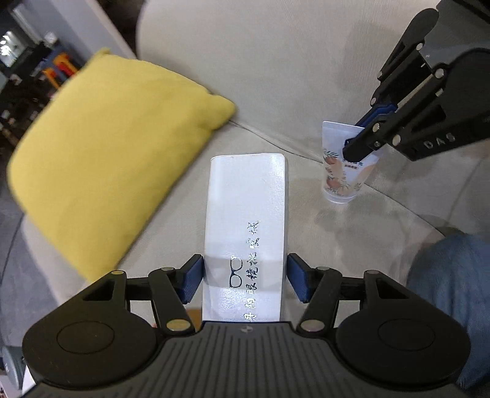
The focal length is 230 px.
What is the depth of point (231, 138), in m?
0.416
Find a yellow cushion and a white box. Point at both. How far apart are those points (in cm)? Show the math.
Yellow cushion: pixel (91, 171), depth ≈ 32.8 cm
White box: pixel (247, 194), depth ≈ 14.5 cm
Difference across the image ≈ 27.9 cm
Depth difference = 32.8 - 14.5 = 18.3 cm
Distance = sqrt(difference across the image^2 + depth difference^2) = sqrt(27.9^2 + 18.3^2) = 33.4 cm
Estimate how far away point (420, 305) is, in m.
0.060
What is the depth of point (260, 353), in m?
0.052
